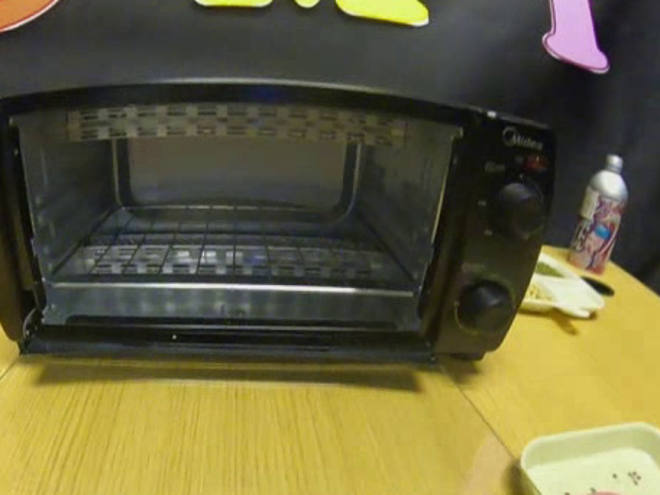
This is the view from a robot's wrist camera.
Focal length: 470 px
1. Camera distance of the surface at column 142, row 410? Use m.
0.218 m.
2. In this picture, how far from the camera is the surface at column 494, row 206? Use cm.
24.3 cm.
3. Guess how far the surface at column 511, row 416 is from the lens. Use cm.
25.2 cm.
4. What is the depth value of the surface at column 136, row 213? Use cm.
40.1 cm.
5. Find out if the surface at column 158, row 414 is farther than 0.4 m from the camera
No.
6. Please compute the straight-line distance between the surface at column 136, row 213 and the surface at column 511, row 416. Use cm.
36.0 cm.
